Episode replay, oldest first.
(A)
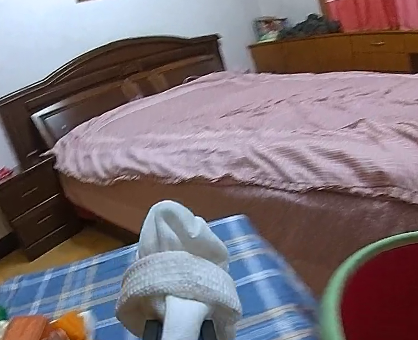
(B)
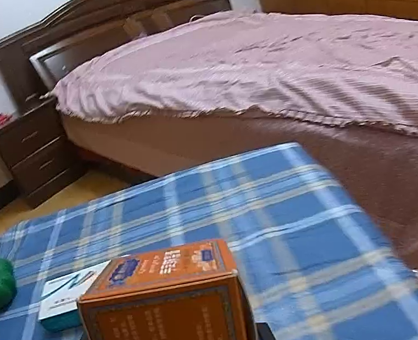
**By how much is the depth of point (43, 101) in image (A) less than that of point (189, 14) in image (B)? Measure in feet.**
1.6

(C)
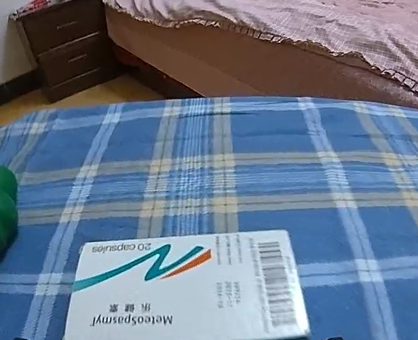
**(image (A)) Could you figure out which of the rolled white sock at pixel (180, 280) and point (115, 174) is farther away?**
point (115, 174)

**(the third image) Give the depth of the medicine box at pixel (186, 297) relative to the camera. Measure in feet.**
0.4

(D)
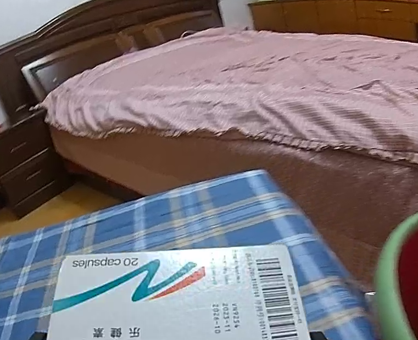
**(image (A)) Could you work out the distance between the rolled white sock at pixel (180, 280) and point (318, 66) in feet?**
10.9

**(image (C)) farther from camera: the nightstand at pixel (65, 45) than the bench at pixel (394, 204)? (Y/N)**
Y

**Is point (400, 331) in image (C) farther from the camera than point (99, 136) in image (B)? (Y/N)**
N

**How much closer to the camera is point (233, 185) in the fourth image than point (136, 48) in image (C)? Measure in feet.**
3.2

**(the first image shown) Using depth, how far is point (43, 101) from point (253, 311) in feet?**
7.3

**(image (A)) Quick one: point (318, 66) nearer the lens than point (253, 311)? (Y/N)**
N

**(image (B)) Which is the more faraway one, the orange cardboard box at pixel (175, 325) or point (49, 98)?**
point (49, 98)

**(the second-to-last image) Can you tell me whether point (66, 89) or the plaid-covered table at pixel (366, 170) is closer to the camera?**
plaid-covered table at pixel (366, 170)

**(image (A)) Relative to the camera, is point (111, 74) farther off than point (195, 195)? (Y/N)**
Y

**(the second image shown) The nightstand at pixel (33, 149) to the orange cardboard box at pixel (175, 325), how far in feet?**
6.1

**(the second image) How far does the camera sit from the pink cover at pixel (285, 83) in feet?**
2.8

